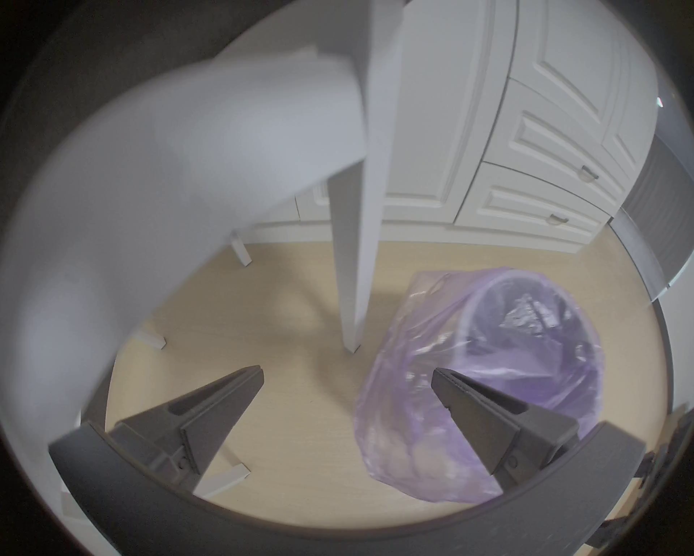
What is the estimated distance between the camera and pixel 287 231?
1.612 ft

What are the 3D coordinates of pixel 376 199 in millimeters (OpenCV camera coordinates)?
(16, -43, 96)

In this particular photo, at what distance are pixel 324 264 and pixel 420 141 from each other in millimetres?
352

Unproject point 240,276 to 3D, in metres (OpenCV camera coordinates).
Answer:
(-0.283, -0.007, 0.466)

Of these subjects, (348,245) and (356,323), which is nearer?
(348,245)

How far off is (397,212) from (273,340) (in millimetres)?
407

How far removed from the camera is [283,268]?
480 millimetres

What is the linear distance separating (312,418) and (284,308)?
0.23 m

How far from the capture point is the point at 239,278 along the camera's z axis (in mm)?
462

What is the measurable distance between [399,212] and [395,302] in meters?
0.22

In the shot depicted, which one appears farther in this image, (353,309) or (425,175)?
(425,175)

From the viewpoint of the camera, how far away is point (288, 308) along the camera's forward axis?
1.356 ft

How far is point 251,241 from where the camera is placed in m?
0.52

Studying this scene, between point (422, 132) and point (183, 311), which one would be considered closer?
point (422, 132)

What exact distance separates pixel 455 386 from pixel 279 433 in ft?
1.14

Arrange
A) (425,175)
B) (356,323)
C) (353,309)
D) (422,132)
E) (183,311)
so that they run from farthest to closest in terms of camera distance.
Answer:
(183,311), (425,175), (422,132), (356,323), (353,309)

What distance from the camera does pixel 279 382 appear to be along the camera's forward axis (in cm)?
32.2

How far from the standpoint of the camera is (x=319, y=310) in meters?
0.41

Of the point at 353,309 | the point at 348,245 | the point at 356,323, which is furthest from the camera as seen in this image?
the point at 356,323

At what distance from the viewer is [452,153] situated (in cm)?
29.9

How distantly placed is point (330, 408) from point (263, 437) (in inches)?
5.56

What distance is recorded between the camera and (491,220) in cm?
42.6

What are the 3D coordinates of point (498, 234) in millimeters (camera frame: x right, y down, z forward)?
(475, -139, 476)
